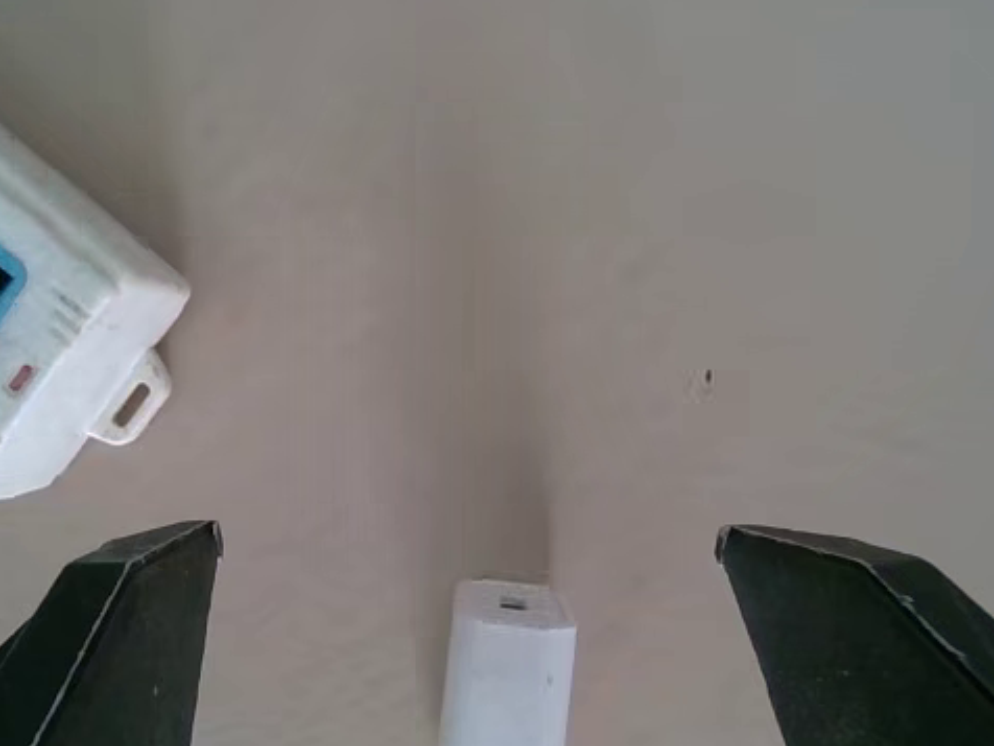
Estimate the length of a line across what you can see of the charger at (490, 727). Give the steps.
Physical size ≈ 2.2 cm
Opposite edges: (442, 723), (566, 735)
Apparent size = √((566 − 442)² + (735 − 723)²) = 125 px
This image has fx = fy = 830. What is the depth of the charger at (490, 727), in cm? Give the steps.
Distance = focal length × physical size ÷ apparent size = 830 × 2.2 ÷ 125 = 14.6 cm
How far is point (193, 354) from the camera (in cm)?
18.5
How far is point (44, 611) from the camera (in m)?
0.071
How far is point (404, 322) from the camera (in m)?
0.182
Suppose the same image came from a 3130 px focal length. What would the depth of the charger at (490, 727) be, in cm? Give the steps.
Distance = focal length × physical size ÷ apparent size = 3130 × 2.2 ÷ 125 = 55.1 cm
